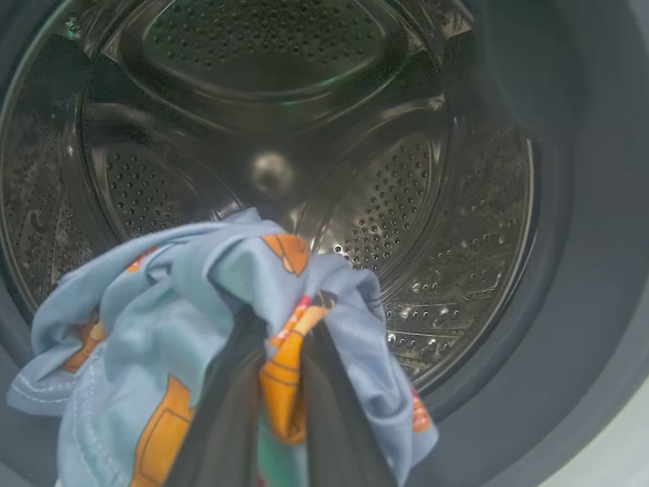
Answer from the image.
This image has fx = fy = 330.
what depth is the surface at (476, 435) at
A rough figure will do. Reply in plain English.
That's 18 cm.
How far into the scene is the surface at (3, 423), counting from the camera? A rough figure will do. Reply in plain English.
Its depth is about 14 cm.
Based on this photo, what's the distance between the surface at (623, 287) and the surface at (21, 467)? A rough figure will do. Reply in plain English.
About 29 cm apart.
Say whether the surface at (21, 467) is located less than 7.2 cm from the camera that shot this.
Nope.
